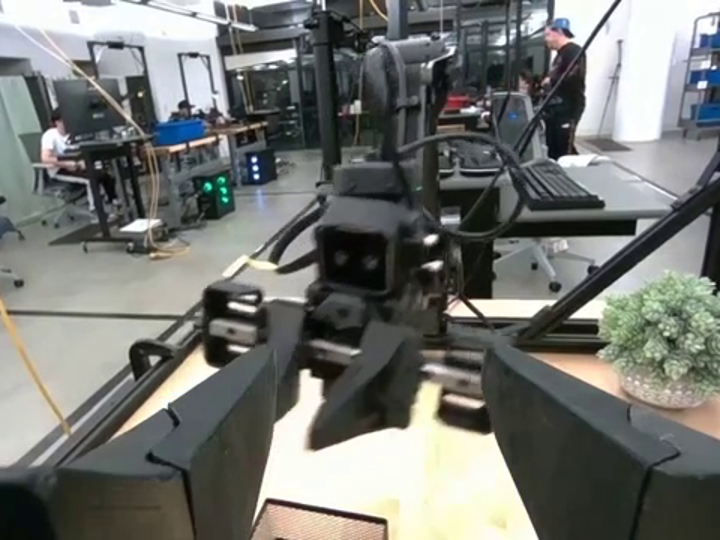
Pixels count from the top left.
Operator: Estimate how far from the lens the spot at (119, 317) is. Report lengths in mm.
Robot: Estimated at 2902 mm.
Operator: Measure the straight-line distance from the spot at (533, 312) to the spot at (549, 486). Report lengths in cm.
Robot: Around 74.7 cm, point to point.
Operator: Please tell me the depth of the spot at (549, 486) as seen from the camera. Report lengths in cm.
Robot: Somewhere near 8.2 cm.
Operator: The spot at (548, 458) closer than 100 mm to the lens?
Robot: Yes.
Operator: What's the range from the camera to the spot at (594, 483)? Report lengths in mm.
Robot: The depth is 70 mm.
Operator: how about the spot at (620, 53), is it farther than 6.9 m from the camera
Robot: No.
